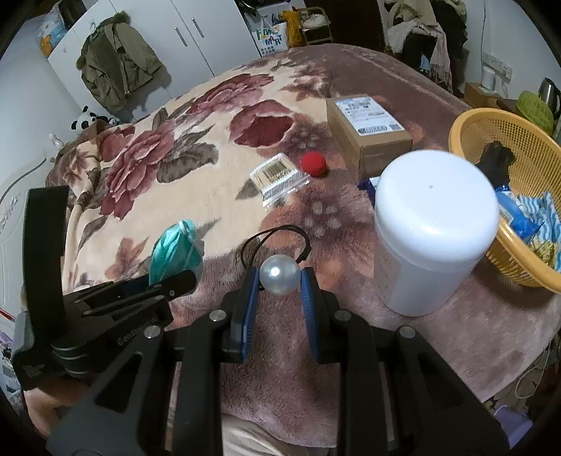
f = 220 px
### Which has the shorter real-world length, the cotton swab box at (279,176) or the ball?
the ball

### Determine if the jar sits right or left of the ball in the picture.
right

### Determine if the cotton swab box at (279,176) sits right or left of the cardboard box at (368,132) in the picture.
left

